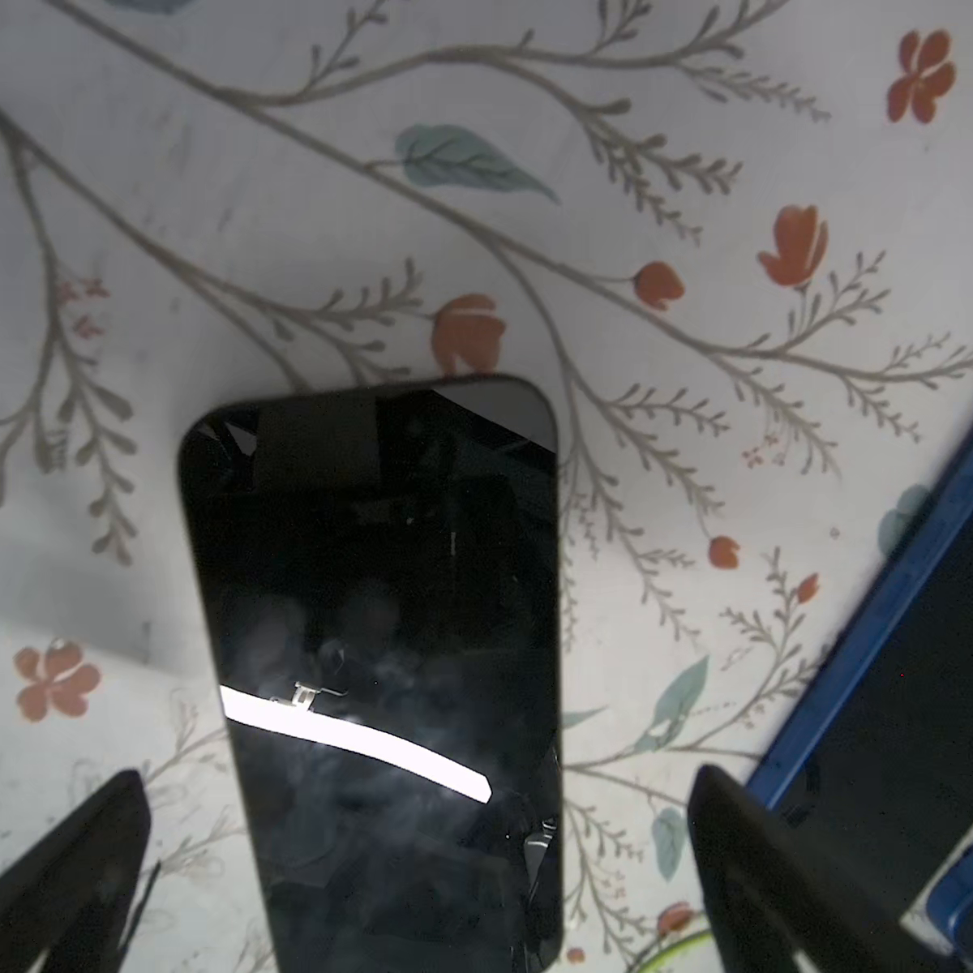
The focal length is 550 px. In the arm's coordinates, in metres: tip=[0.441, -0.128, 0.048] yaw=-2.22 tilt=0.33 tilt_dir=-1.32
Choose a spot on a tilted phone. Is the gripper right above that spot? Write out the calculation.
Tilted phone: pixel (376, 632)
Spot straight below the gripper: (390, 711)
Offset right in the image ≈ -0.003 m
Offset up in the image ≈ 0.018 m
Image right, in the arm's axes = (cos(yaw), sin(yaw)) = (cos(-2.22), sin(-2.22)) = (-0.605, -0.797)
Image up, in the arm's axes = (-sin(yaw), cos(yaw)) = (0.797, -0.605)
Move = offset right × image right + offset up × image up = -0.003 × (-0.605, -0.797) + 0.018 × (0.797, -0.605) = (0.016, -0.008) m
New position = tip + move = (0.441, -0.128) + (0.016, -0.008) = (0.457, -0.136) m
Distance to move = √(0.016² + (-0.008)²) = 0.018 m
Lined up (within 0.02 m)? 0.018 < 0.02, so yes
